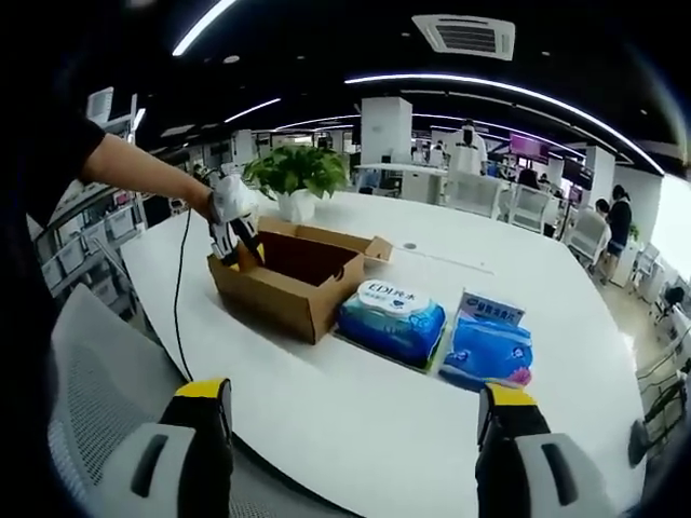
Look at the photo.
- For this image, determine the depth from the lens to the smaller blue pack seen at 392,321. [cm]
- 29.7cm
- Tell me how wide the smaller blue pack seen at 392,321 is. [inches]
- 3.9in
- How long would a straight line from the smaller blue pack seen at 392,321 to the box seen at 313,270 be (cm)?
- 22.9cm
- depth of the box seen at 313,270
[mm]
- 466mm
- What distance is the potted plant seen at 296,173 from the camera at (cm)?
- 69.8cm
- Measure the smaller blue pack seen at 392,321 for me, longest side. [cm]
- 14.4cm
